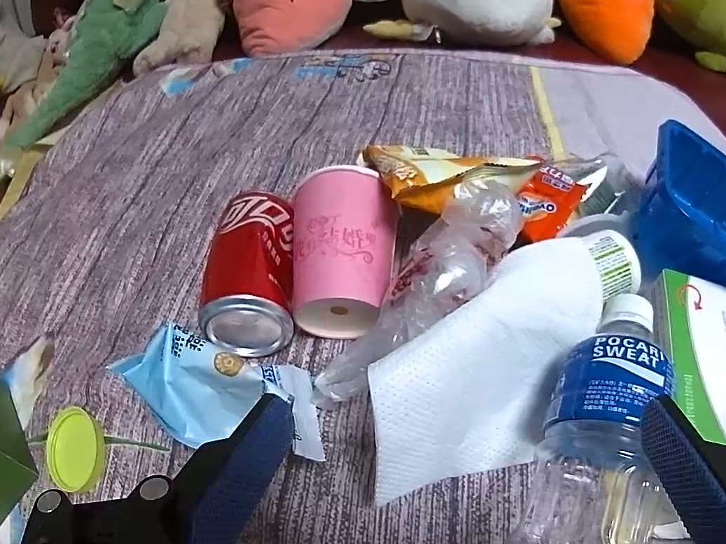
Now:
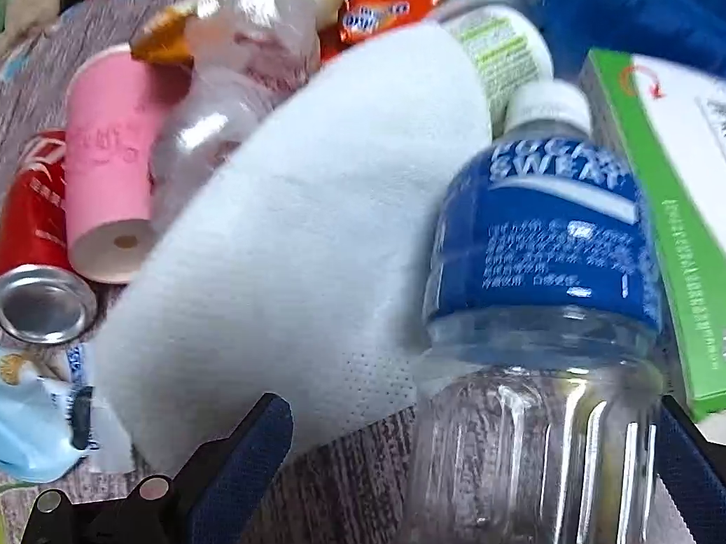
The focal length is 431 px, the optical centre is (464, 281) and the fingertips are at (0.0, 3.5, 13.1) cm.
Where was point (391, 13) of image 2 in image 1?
[543, 208]
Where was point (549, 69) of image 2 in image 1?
[637, 282]
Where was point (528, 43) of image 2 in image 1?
[630, 267]
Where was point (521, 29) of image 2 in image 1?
[629, 256]
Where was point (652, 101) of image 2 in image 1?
[693, 311]
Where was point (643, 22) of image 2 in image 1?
[701, 253]
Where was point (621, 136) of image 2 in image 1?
[669, 331]
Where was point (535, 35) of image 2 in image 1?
[635, 257]
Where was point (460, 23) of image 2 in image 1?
[595, 243]
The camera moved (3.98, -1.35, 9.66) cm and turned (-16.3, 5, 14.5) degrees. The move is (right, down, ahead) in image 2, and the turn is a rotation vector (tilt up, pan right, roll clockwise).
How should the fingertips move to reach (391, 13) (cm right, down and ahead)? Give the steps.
In image 1: (543, 208)
Lens distortion: too large to triangulate
Estimated depth: about 17.2 cm
Right of the camera: about -3.4 cm
Down from the camera: about -12.6 cm
From the fingertips = (right, down, depth) - fingertips = (-3.4, -12.6, 17.2) - (0.0, 3.5, 13.1) = (-3.4, -16.1, 4.1) cm
Between the fingers? no
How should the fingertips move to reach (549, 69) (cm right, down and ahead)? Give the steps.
In image 1: (637, 282)
Lens distortion: too large to triangulate
Estimated depth: about 14.6 cm
Right of the camera: about 3.2 cm
Down from the camera: about -8.0 cm
From the fingertips = (right, down, depth) - fingertips = (3.2, -8.0, 14.6) - (0.0, 3.5, 13.1) = (3.2, -11.5, 1.5) cm
Between the fingers? no
